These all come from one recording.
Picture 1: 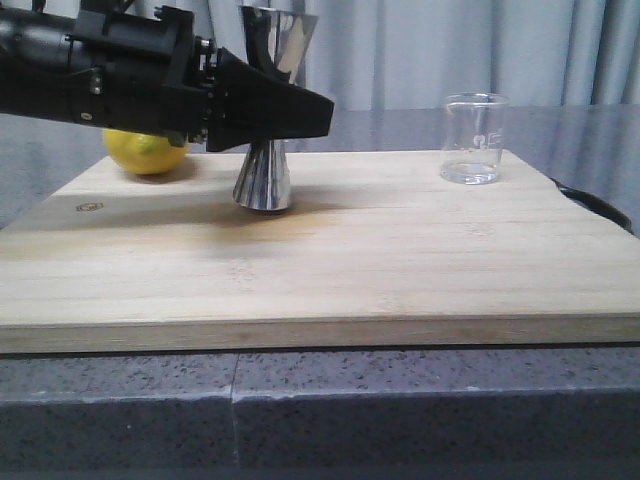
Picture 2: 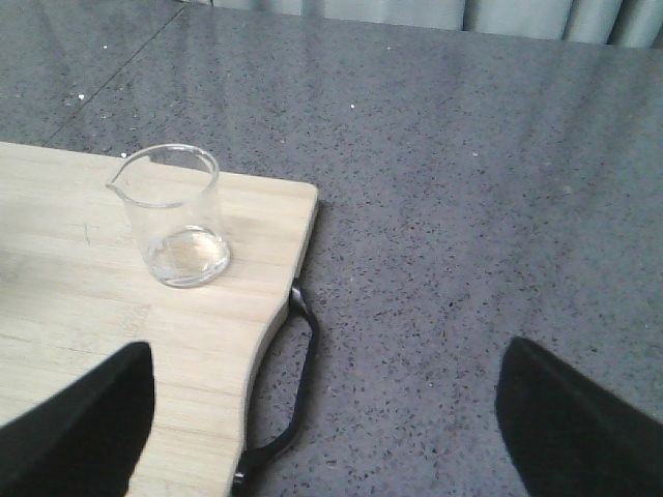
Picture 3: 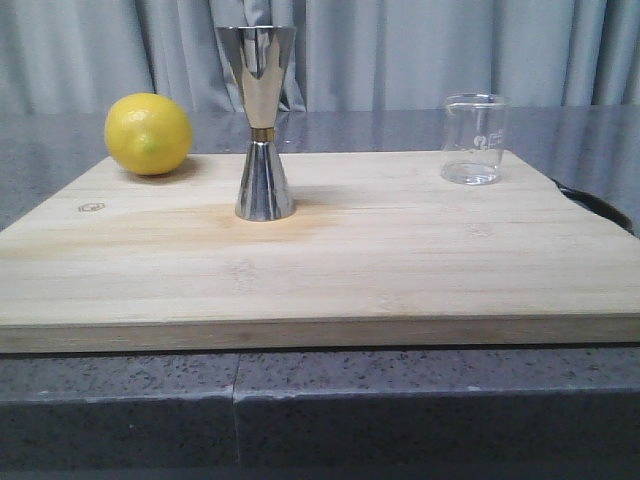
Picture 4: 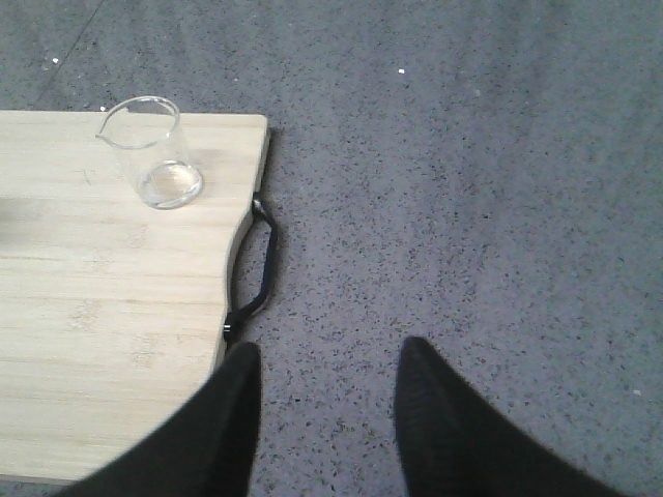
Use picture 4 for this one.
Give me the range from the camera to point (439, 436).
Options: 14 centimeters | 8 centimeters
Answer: 8 centimeters
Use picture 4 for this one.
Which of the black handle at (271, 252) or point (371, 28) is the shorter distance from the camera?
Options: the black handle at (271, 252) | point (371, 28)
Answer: the black handle at (271, 252)
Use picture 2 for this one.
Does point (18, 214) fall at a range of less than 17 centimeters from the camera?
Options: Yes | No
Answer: No
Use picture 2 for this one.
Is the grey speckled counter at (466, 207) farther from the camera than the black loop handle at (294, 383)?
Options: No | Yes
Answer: Yes
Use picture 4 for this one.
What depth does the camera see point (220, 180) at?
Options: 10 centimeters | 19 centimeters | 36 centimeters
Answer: 36 centimeters
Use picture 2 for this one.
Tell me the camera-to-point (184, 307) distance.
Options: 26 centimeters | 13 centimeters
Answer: 26 centimeters
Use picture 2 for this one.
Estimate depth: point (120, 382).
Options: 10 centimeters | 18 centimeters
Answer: 10 centimeters
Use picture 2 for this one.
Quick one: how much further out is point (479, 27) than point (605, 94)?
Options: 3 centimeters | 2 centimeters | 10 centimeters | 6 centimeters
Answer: 10 centimeters
